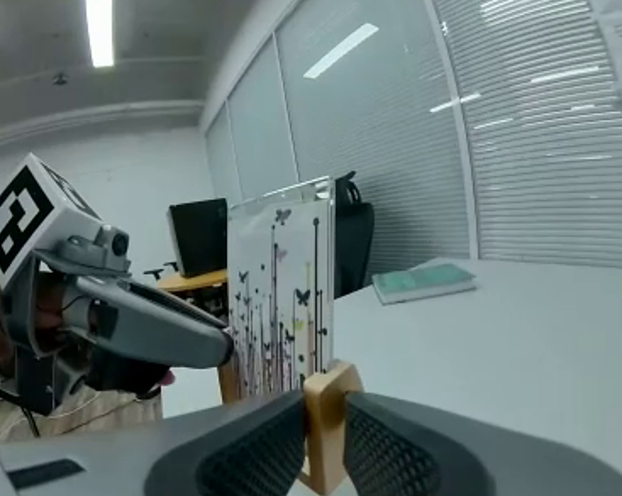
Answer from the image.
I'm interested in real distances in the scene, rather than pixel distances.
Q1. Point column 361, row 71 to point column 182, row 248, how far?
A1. 1.502 m.

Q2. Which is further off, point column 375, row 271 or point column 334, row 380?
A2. Point column 375, row 271.

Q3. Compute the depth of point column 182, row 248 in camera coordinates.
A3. 1.653 m.

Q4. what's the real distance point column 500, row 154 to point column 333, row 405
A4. 0.955 m.

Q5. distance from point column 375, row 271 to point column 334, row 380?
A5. 1.282 m.

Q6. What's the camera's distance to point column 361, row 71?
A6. 1.146 m.

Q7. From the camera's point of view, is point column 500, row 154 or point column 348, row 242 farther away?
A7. Point column 348, row 242.

